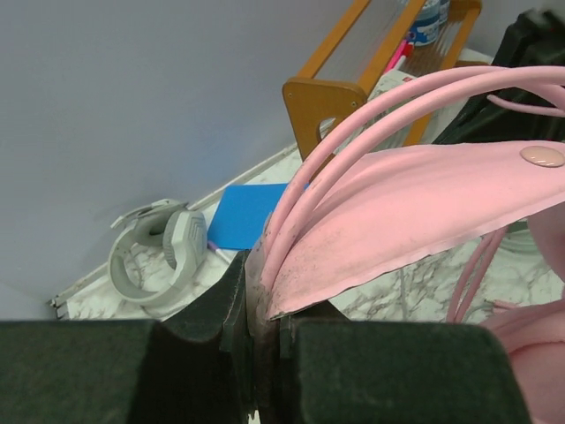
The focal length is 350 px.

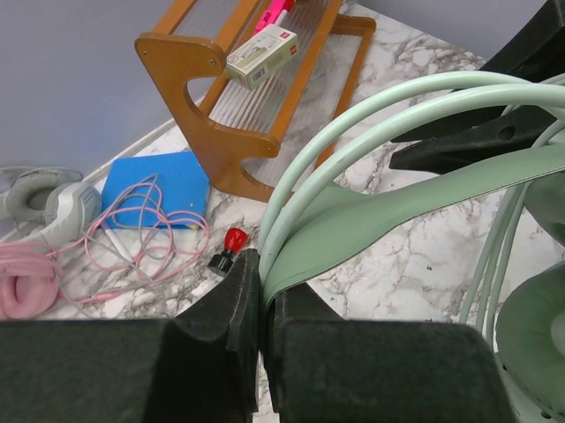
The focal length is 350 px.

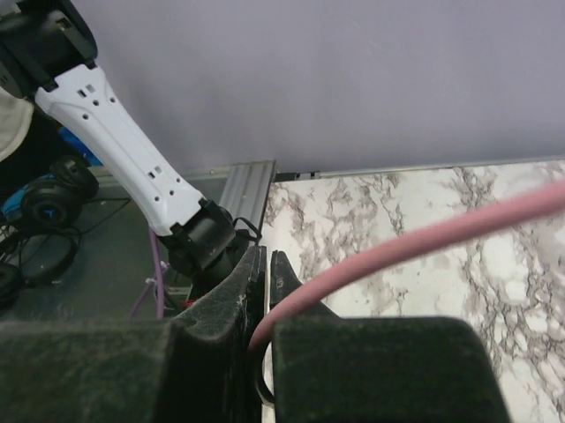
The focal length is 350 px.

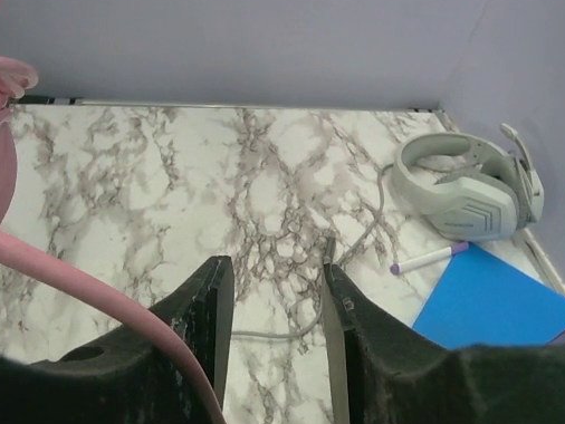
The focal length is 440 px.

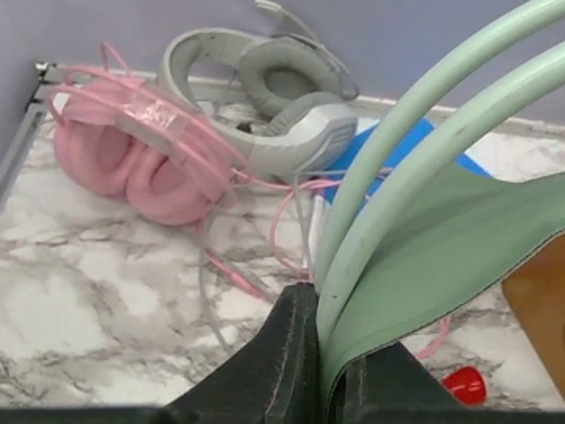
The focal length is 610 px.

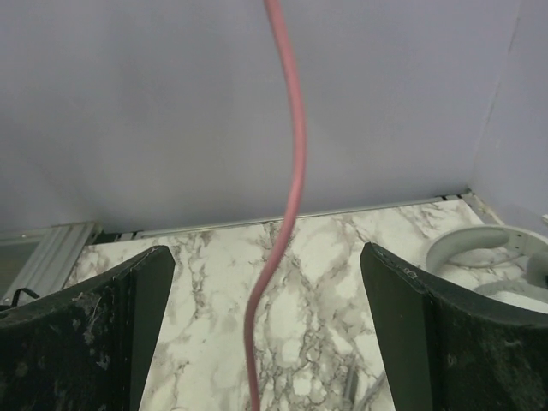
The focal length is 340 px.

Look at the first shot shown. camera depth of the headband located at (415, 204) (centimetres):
9.3
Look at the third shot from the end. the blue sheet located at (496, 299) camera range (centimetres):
53.4
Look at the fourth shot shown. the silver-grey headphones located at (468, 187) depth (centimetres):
54.1
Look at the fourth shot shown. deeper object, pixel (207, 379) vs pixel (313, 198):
pixel (313, 198)
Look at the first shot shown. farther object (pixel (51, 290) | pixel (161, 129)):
pixel (51, 290)
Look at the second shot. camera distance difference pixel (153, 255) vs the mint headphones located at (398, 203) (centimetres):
48.5
